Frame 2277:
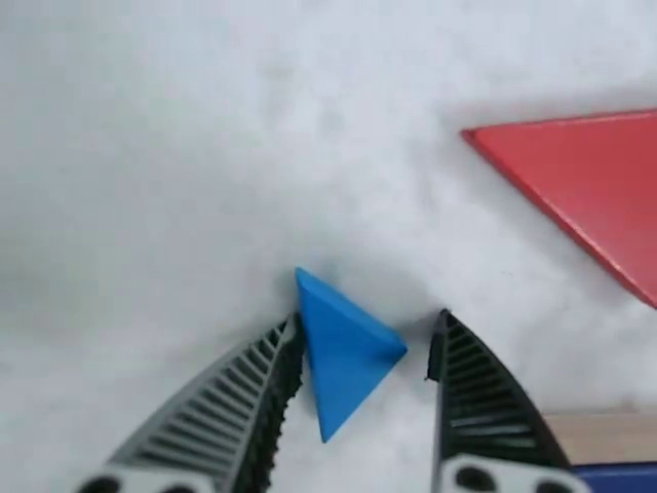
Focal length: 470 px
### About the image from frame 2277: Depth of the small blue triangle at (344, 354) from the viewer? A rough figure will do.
It's roughly 13 centimetres from the lens.

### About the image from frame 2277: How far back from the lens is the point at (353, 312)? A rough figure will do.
It's 13 centimetres away.

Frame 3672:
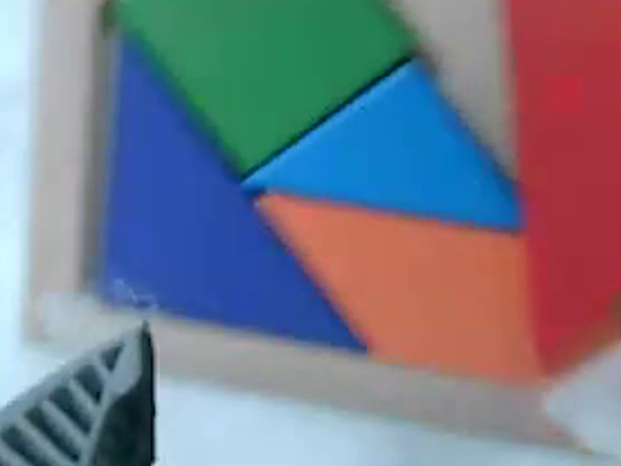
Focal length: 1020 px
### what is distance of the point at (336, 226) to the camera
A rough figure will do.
It's roughly 18 centimetres from the lens.

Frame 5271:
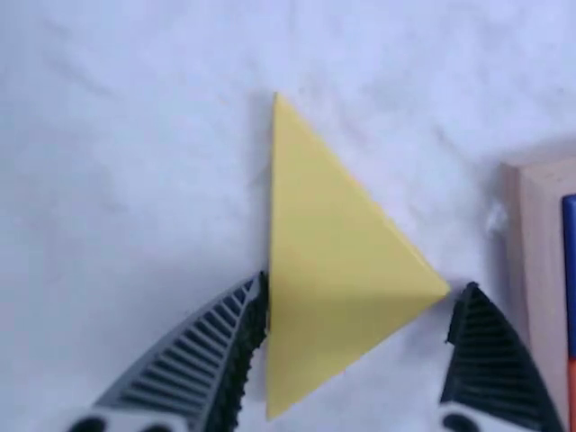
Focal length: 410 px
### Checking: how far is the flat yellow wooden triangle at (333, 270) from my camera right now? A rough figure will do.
Looks like 12 centimetres.

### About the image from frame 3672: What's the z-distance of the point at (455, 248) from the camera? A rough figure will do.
18 centimetres from the camera.

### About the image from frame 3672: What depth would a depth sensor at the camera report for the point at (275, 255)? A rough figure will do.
I'd estimate 19 centimetres.

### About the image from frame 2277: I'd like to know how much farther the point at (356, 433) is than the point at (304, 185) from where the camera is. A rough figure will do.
It's 3 centimetres farther away.

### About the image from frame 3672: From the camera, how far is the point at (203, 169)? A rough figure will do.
Approximately 18 centimetres.

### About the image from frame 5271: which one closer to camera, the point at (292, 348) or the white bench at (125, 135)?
The white bench at (125, 135), it seems.

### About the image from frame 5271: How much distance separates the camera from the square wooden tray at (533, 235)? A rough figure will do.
It's 10 centimetres away.

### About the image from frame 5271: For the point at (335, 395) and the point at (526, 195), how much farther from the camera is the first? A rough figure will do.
3 centimetres, approximately.

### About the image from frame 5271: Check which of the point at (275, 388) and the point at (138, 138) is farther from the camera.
My answer is the point at (275, 388).

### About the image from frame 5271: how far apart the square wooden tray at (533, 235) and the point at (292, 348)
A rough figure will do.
About 7 centimetres.

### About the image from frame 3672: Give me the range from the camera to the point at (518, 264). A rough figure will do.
18 centimetres from the camera.

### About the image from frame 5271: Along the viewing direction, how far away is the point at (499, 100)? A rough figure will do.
Around 10 centimetres.

